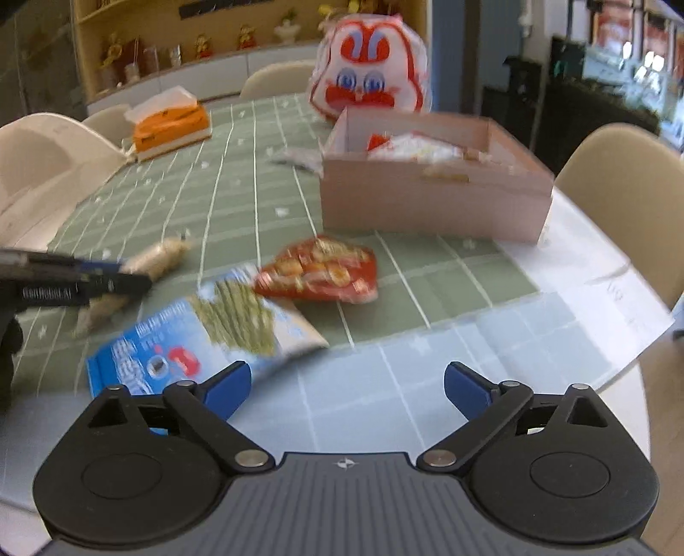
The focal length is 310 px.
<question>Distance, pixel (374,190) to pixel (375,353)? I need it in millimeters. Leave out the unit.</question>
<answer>132</answer>
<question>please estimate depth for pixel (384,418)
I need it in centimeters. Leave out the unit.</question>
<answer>15.5</answer>
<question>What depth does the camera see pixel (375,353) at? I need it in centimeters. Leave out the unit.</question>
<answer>18.6</answer>
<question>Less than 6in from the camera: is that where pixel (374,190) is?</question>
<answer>No.</answer>
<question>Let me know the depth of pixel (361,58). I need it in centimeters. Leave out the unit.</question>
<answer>43.4</answer>
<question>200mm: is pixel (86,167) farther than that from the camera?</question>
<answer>Yes.</answer>
